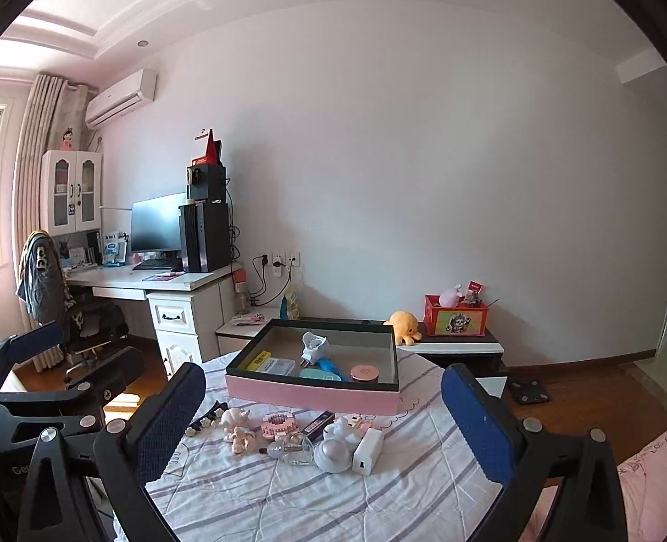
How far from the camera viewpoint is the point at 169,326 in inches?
47.50

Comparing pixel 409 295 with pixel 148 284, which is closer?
pixel 148 284

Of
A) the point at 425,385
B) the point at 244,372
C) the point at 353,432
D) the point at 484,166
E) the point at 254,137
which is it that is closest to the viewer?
the point at 353,432

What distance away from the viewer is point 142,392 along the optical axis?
1338mm

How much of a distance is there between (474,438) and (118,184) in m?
2.558

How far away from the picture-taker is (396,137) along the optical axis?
1.424 m

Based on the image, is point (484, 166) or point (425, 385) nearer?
point (425, 385)

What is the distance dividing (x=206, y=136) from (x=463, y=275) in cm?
162.9

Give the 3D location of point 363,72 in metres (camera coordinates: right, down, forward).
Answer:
(0.190, -1.181, 1.375)

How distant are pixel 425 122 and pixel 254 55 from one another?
3.913 ft

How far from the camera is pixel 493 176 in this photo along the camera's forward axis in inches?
54.19

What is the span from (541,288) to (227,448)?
6.043 ft

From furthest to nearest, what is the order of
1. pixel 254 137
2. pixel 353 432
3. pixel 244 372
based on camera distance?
pixel 254 137 → pixel 244 372 → pixel 353 432

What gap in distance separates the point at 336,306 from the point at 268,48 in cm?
175.3

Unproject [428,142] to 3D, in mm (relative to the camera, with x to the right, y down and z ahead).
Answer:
(532, -720, 1405)

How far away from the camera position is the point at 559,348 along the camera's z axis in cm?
145.8

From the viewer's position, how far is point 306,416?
38.5cm

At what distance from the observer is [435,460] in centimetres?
27.9

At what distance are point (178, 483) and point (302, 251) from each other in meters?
1.423

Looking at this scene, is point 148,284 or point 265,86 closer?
point 148,284

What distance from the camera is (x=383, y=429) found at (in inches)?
13.81

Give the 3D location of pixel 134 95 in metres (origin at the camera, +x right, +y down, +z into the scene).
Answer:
(-1.482, -1.369, 1.433)

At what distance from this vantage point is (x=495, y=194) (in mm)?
1394
